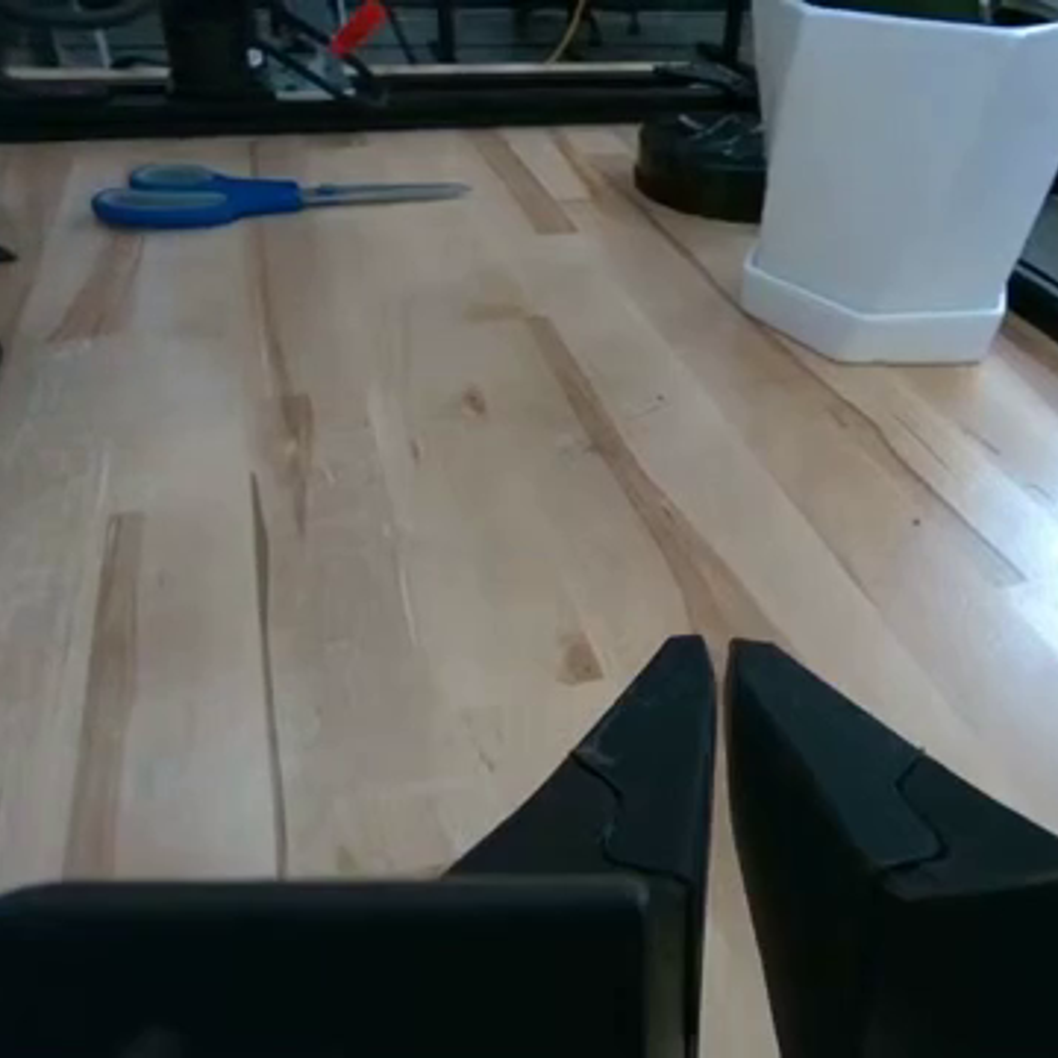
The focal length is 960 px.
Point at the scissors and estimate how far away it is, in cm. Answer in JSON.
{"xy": [174, 195], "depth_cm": 49.7}
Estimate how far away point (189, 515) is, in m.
0.304
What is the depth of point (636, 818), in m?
0.065
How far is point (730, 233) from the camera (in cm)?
53.4
